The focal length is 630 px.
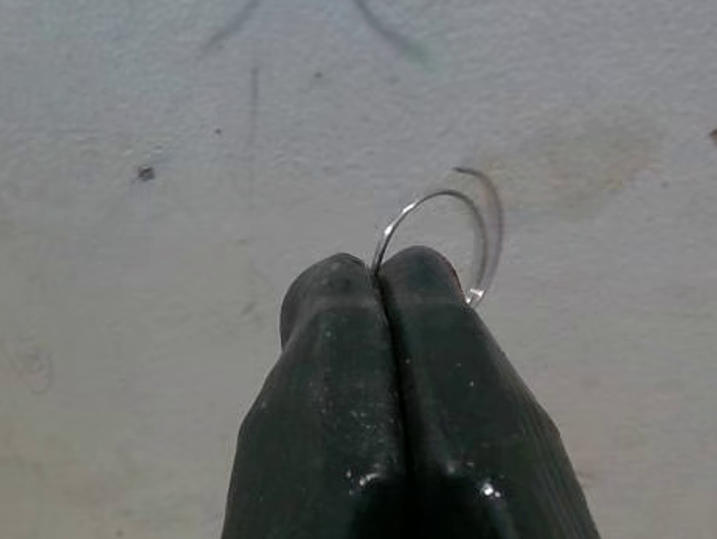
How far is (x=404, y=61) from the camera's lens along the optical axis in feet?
0.799

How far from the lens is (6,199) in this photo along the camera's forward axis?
11.81 inches

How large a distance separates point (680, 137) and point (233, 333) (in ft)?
0.703

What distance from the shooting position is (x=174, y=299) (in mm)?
311

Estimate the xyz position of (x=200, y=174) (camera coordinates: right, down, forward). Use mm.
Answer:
(-71, -43, 278)

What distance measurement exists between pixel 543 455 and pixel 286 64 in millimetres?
218

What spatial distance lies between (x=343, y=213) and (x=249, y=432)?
0.704ft

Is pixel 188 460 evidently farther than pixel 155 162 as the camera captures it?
Yes

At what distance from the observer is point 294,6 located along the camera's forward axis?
23.9cm

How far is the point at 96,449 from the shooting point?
367mm

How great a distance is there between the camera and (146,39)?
253 millimetres

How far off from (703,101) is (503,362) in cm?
20.9

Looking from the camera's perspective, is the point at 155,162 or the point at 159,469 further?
the point at 159,469

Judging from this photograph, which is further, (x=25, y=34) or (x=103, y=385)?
(x=103, y=385)

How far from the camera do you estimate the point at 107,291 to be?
1.033ft

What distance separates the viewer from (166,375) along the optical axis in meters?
0.333

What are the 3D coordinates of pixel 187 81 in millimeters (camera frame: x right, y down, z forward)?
(-72, -79, 259)

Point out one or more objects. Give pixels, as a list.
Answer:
- thin wire key ring (447, 226)
